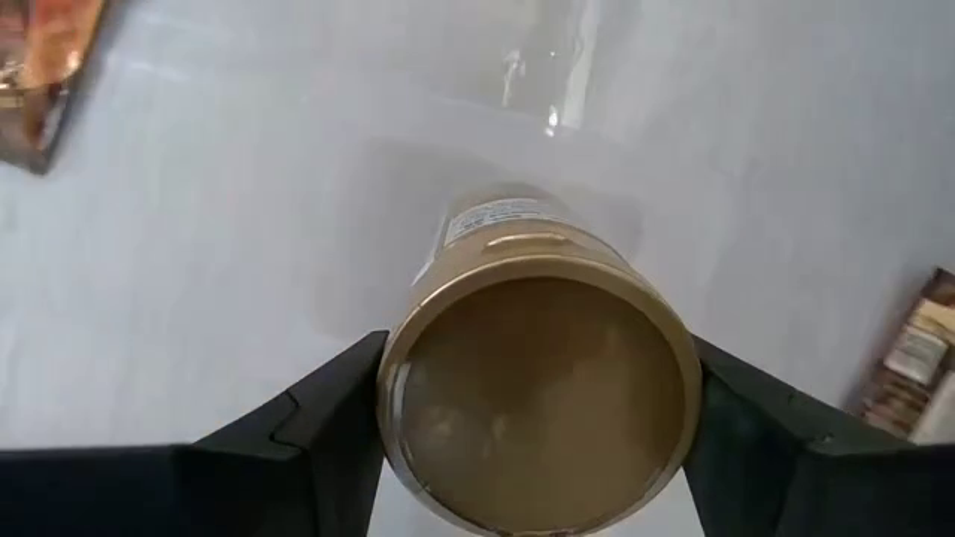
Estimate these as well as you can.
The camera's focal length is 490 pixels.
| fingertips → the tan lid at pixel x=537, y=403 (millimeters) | 20 |
